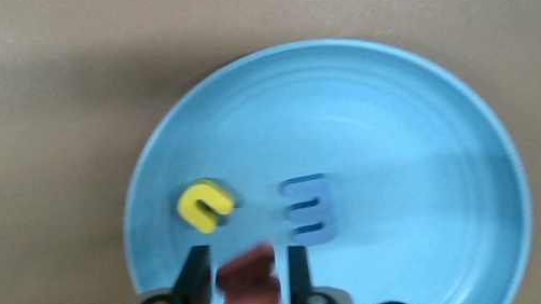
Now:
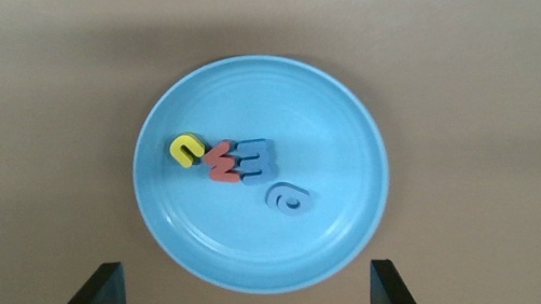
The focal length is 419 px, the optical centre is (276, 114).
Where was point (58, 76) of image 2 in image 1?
[0, 119]
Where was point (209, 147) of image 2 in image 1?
[239, 196]
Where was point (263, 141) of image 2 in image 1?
[321, 178]
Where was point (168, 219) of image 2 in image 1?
out of view
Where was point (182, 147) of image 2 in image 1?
[197, 202]
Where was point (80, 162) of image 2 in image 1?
[49, 244]
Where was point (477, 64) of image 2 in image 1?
out of view
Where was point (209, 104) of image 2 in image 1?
[231, 130]
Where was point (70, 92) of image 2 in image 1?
[21, 141]
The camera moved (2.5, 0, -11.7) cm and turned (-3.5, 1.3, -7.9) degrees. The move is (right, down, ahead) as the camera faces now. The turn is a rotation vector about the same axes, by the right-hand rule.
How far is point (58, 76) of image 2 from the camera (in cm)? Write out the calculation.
Same point in image 1: (0, 119)
Lens distortion: small
Without the rotation = (0, 119) rotated by (3.5, -1.3, 7.9) degrees = (-11, 54)
Parallax in x = -11 − 58 = -69 px
Pixels from centre = -11 − 276 = -287 px
Depth = (focal length × move right − pixels from centre × move ahead) / parallax = (419 × 2.5 − (-287) × (-11.7)) / (-69) = (1047.5 − 3357.9) / (-69) = -2310.4 / (-69) = 33.5 cm
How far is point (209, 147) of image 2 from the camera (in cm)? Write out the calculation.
Same point in image 1: (239, 196)
Lens distortion: small
Without the rotation = (239, 196) rotated by (3.5, -1.3, 7.9) degrees = (221, 164)
Parallax in y = 164 − 147 = 17 px
Pixels from centre = 164 − 114 = 50 px
Depth = (focal length × move down − pixels from centre × move ahead) / parallax = (419 × 0 − 50 × (-11.7)) / 17 = (0 − (-585)) / 17 = 585 / 17 = 34.4 cm
